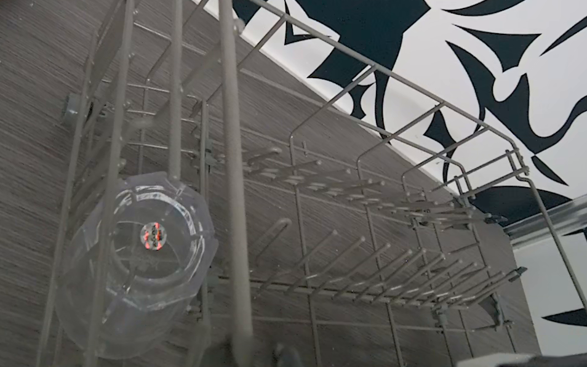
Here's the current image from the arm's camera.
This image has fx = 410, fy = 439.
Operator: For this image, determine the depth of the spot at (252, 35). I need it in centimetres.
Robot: 57.3 centimetres
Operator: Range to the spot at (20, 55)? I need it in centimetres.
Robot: 32.2 centimetres
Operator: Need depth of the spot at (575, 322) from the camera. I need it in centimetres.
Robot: 75.2 centimetres
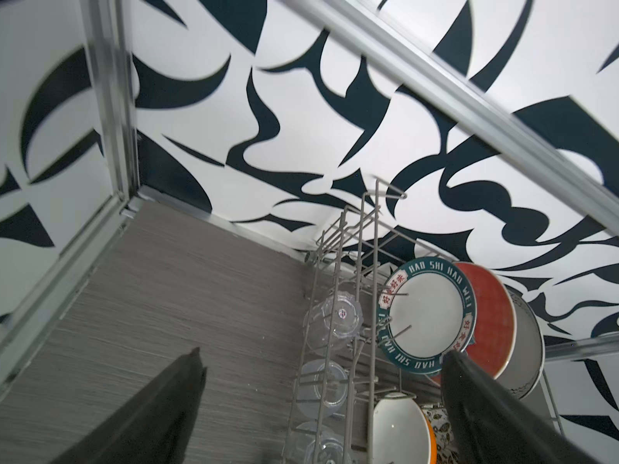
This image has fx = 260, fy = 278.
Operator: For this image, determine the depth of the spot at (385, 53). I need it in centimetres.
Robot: 26.3 centimetres
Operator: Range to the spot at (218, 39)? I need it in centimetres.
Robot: 29.7 centimetres
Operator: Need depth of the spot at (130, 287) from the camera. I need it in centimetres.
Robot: 41.0 centimetres
